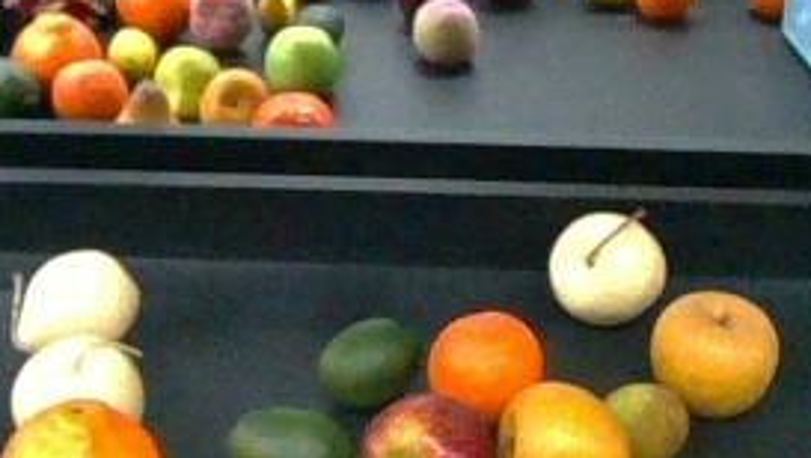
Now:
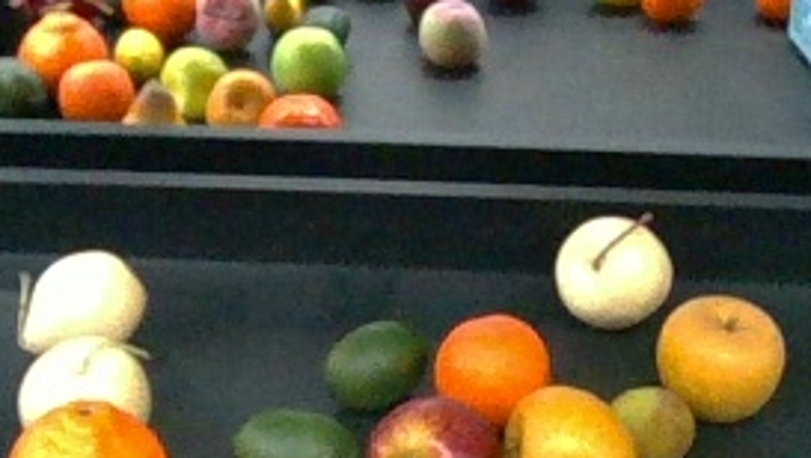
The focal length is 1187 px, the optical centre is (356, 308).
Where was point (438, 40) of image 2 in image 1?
[432, 37]
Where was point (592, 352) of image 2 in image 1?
[586, 348]
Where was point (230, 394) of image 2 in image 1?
[223, 392]
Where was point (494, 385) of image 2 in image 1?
[488, 381]
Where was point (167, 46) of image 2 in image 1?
[161, 45]
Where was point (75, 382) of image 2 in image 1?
[68, 381]
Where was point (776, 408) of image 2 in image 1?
[770, 403]
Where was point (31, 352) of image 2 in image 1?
[24, 351]
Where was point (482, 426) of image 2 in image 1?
[475, 423]
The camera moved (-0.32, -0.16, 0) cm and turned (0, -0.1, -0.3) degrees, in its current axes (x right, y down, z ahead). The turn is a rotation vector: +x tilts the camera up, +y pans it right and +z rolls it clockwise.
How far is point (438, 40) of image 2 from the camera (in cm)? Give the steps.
Match in image 1: (432, 37)
Lens distortion: small
With the camera's turn undone = (432, 37) rotated by (0, 0.1, 0.3) degrees = (435, 37)
Disparity in x = 435 - 438 = -3 px, too small to triangulate
Depth ≈ 150.4 cm
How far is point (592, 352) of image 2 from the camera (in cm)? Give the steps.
Match in image 1: (586, 348)
Lens distortion: small
With the camera's turn undone = (586, 348) rotated by (0, 0.1, 0.3) degrees = (588, 349)
Disparity in x = 588 - 592 = -4 px, too small to triangulate
Depth ≈ 92.2 cm
